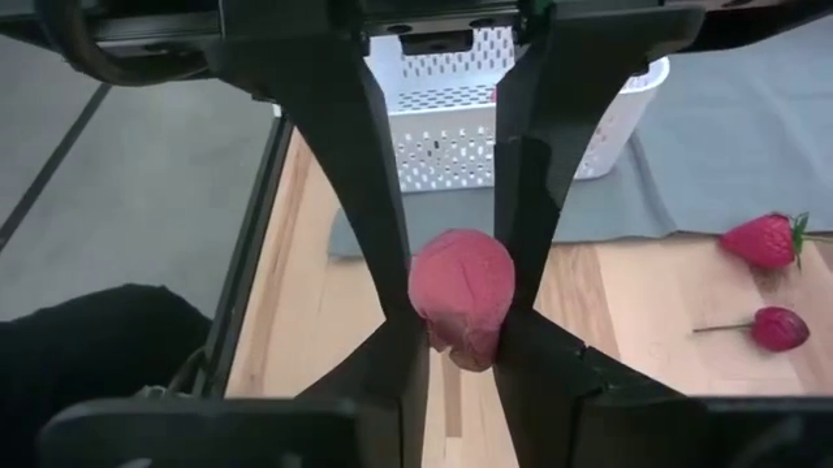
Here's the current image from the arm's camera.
Q: Could you work out the full three-part move from my fingertips to the small red fruit? Report lengths in mm.
A: 180 mm to the right; 67 mm down; 93 mm forward
Q: You're trying to reach the strawberry. Move left or right?
A: right
Q: find the forward offset of the strawberry from the fingertips along the tool axis
Report lengths in mm.
A: 129 mm
